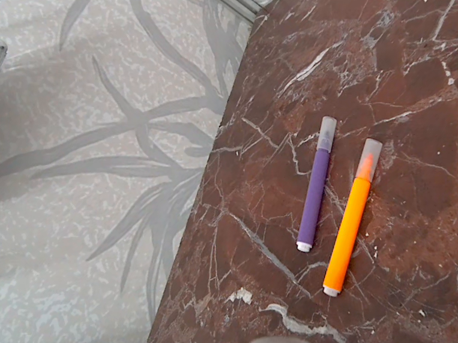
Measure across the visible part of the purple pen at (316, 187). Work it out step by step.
Real span ≈ 13.7 cm
Edge pixels: (303, 251), (331, 117)
Span in pixels = √((331 − 303)² + (251 − 117)²) = 137 px
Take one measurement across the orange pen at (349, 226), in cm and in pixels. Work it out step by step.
Real span ≈ 13.5 cm
Edge pixels: (329, 295), (375, 140)
Span in pixels = √((375 − 329)² + (295 − 140)²) = 162 px
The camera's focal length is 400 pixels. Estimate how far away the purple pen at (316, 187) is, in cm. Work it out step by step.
Depth = focal length × real span / span in pixels = 400 × 13.7 / 137 = 40.0 cm
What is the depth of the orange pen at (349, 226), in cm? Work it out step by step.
Depth = focal length × real span / span in pixels = 400 × 13.5 / 162 = 33.3 cm
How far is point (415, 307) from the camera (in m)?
0.29
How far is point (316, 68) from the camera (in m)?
0.53
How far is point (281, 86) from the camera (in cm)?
58.1
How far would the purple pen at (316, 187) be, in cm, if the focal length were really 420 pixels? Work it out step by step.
Depth = focal length × real span / span in pixels = 420 × 13.7 / 137 = 42.0 cm
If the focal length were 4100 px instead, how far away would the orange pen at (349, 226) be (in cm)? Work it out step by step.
Depth = focal length × real span / span in pixels = 4100 × 13.5 / 162 = 341.7 cm
